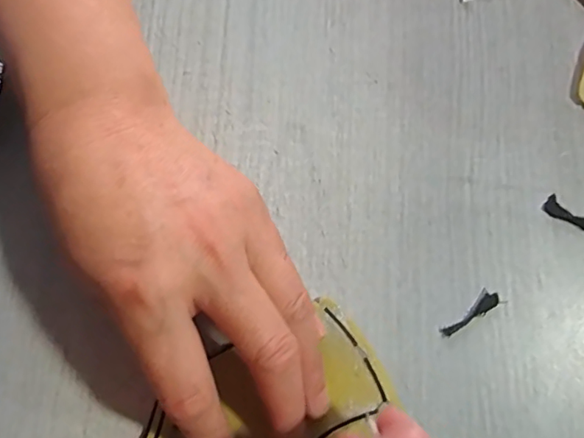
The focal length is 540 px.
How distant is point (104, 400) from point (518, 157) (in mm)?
228

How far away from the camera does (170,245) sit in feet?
0.621

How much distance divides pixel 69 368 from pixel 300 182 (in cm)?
13.6

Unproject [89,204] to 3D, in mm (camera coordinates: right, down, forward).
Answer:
(-75, -5, 196)

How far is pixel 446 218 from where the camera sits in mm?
263

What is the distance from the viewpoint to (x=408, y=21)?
28.7 centimetres

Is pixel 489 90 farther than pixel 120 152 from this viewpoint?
Yes

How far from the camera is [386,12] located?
0.941 ft

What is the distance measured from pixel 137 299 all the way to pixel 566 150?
22.1 centimetres

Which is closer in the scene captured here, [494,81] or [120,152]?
[120,152]

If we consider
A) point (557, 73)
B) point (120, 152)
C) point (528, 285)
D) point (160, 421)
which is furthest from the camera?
point (557, 73)

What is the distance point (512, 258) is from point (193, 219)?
0.513 ft

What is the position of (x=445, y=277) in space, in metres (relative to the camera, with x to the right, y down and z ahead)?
(0.073, 0.028, 0.257)

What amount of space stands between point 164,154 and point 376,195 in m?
0.106

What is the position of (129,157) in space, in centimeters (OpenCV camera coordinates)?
(-6.3, -2.4, 20.6)

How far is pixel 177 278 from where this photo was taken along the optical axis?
187 millimetres

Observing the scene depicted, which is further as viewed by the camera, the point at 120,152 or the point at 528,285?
the point at 528,285

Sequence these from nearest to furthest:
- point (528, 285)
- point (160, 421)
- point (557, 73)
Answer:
point (160, 421) → point (528, 285) → point (557, 73)

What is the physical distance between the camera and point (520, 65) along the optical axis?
284 millimetres

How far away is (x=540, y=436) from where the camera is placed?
24.1 centimetres

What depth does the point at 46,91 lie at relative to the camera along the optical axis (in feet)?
0.685

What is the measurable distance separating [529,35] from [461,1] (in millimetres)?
40

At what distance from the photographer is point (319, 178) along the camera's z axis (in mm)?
264
